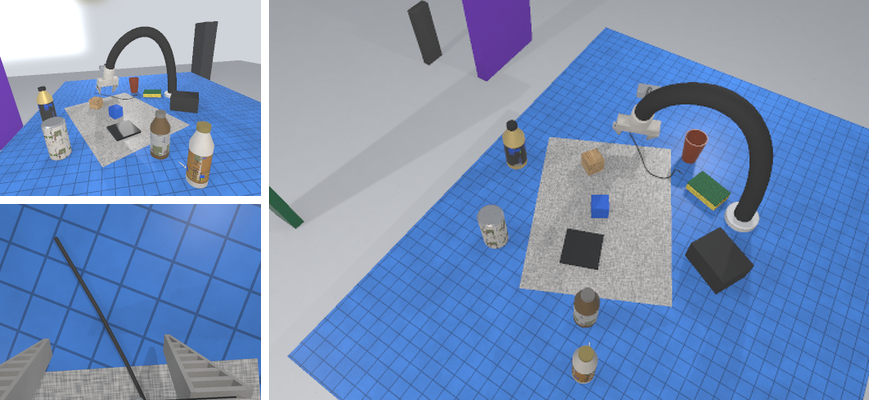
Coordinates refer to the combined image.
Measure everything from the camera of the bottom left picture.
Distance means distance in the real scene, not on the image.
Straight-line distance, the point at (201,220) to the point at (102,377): 15.6 cm.
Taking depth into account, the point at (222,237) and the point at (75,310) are 13.8 cm apart.
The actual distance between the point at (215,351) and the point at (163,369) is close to 4.6 cm.
